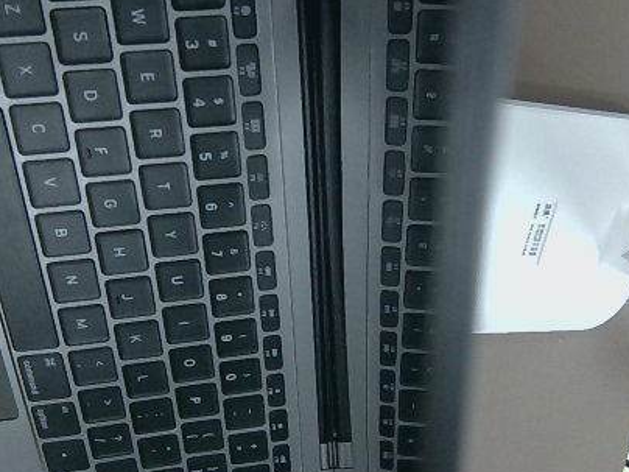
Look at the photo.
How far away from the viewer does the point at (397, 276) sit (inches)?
Roughly 11.8 in.
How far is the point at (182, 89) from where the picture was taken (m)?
I'd estimate 0.253 m.
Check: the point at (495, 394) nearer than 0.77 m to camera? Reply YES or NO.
YES
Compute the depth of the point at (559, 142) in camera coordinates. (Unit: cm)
Maybe 34.4 cm.
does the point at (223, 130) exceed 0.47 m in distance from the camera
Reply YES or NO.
NO
